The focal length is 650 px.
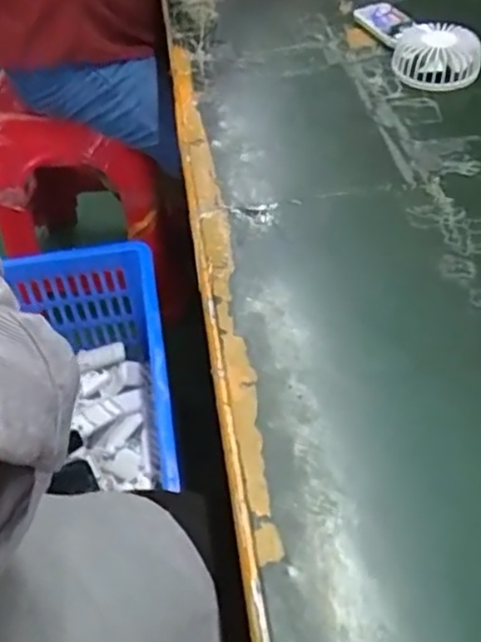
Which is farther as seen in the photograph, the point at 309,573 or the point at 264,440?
the point at 264,440

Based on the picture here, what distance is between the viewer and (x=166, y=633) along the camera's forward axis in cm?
43.7

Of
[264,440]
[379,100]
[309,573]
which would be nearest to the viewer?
[309,573]

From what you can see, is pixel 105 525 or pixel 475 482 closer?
pixel 475 482

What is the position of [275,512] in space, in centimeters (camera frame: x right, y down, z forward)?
(2.0, 10.8, 37.9)

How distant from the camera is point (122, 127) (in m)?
1.019

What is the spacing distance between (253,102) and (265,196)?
179 millimetres

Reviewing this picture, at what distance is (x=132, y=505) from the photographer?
499mm

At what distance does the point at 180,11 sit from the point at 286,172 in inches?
14.70

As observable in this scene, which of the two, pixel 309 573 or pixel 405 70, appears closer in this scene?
pixel 309 573

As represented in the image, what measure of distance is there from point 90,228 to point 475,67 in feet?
3.558

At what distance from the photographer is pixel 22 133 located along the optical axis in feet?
3.571

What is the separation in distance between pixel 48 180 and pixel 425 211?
118.8 cm

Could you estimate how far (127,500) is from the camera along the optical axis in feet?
1.650

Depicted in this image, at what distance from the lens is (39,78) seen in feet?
3.352

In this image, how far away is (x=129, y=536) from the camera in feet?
1.548

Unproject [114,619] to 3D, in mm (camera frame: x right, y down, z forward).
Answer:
(-79, 186, 421)

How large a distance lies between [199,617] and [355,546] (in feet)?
0.515

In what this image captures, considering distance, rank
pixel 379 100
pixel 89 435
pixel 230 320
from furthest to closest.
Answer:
1. pixel 89 435
2. pixel 379 100
3. pixel 230 320

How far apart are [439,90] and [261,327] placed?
348 mm

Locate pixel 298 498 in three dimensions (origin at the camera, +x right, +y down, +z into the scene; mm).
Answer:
(33, 102, 384)

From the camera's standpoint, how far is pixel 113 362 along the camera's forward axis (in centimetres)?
109.9

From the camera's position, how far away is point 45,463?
0.288 meters
